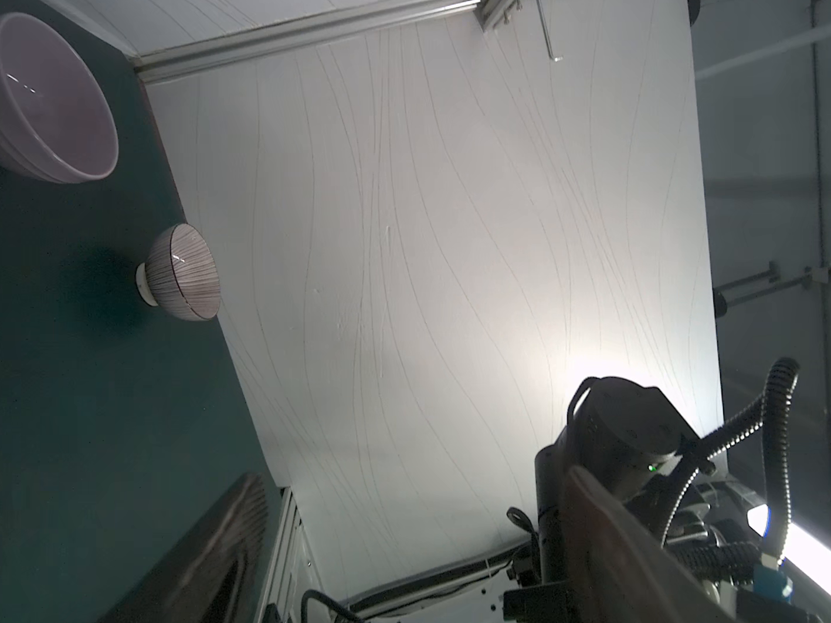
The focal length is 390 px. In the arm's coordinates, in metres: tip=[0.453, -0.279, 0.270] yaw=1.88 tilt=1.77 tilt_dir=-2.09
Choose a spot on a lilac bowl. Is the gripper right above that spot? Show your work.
Lilac bowl: at (36, 98)
Where the gripper would land: left of the picture
Gap right in the picture ≈ -0.311 m (measured in the arm's xy plane; from this camera angle, the point appears right of the landing spot)
Gap up in the picture ≈ 0.160 m
Picture right, in the arm's axes = (cos(yaw), sin(yaw)) = (cos(1.88), sin(1.88)) = (-0.304, 0.953)
Picture up, in the arm's axes = (-sin(yaw), cos(yaw)) = (-0.953, -0.304)
Move = gap right * picture right + gap up * picture up = -0.311 * (-0.304, 0.953) + 0.160 * (-0.953, -0.304) = (-0.058, -0.345) m
Target = tip + move = (0.453, -0.279) + (-0.058, -0.345) = (0.395, -0.624) m
Length of the move = sqrt((-0.058)^2 + (-0.345)^2) = 0.350 m
Lined up (within 0.02 m)? 0.350 >= 0.02, so no
